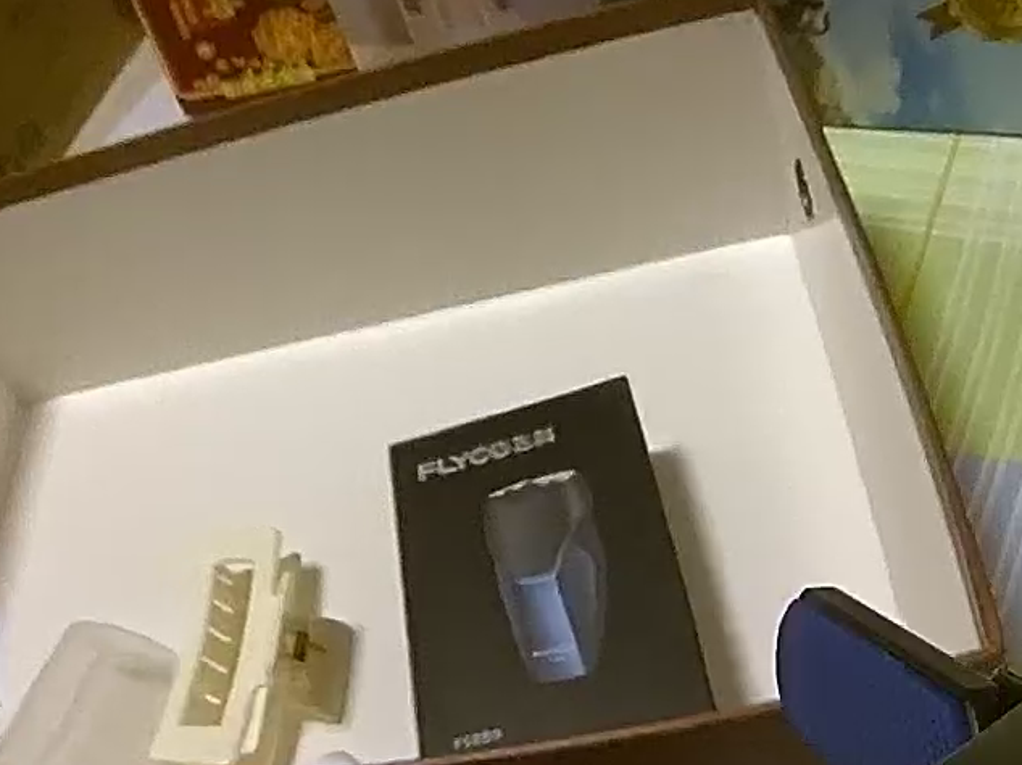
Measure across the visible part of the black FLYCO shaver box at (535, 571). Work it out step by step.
Physical size ≈ 7.7 cm
Endpoints: (405, 599), (673, 542)
Size in the image = √((673 - 405)² + (599 - 542)²) = 274 px
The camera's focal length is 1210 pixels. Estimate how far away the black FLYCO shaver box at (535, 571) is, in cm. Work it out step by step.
Depth = focal length × physical size / size in the image = 1210 × 7.7 / 274 = 34.0 cm
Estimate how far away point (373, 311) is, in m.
0.473
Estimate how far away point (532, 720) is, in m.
0.296
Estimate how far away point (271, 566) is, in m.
0.382
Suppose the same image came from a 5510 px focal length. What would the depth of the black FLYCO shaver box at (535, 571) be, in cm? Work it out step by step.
Depth = focal length × physical size / size in the image = 5510 × 7.7 / 274 = 154.8 cm
